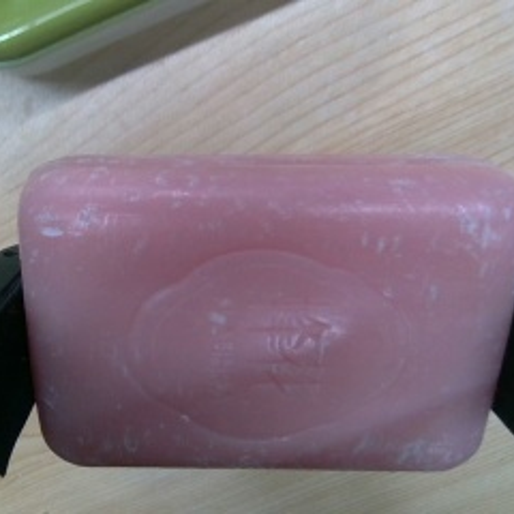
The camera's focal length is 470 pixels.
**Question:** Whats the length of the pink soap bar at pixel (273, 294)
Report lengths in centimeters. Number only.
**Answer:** 7.1

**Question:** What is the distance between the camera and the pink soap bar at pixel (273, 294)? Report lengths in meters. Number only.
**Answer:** 0.064

